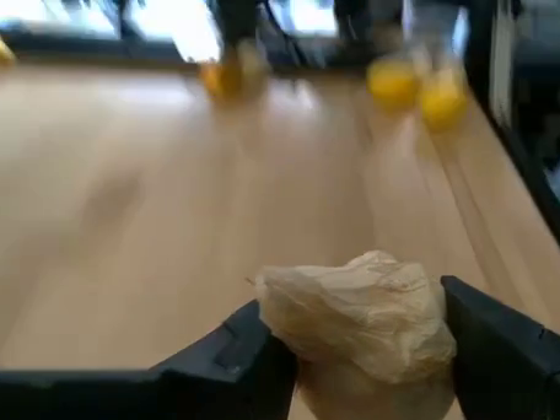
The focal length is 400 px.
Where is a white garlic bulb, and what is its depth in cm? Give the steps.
Location: (359, 322)
Opposite edges: (297, 360), (454, 336)
Size in the image = √((454 - 297)² + (360 - 336)²) = 159 px
Actual size ≈ 3.6 cm
Distance from the camera = focal length × actual size / size in the image = 400 × 3.6 / 159 = 9.1 cm
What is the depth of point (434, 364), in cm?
8.6
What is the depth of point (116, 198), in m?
0.387
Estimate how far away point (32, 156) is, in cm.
41.5
